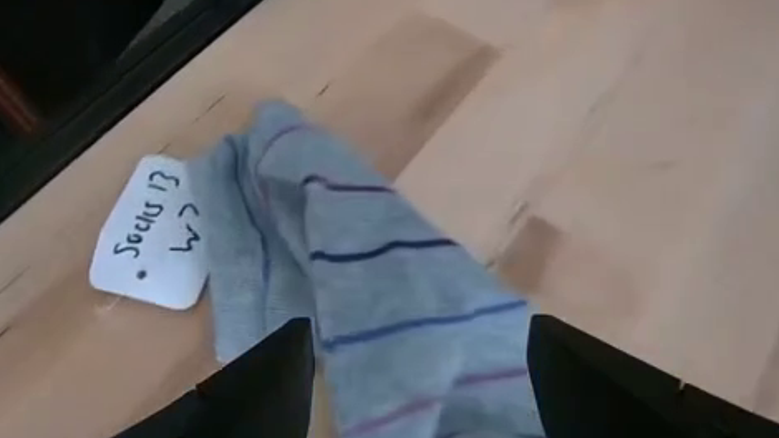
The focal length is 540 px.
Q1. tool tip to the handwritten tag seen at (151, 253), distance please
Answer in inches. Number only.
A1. 4.4

